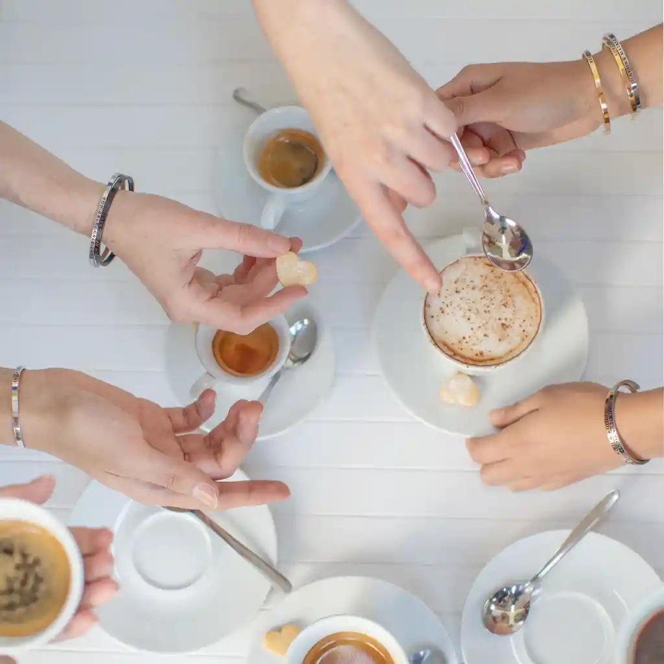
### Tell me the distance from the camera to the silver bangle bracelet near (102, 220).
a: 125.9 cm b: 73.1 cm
b

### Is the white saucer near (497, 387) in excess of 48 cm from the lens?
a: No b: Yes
b

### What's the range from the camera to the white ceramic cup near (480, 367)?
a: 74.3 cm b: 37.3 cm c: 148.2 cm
a

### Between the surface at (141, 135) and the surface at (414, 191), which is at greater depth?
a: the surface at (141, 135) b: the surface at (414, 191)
a

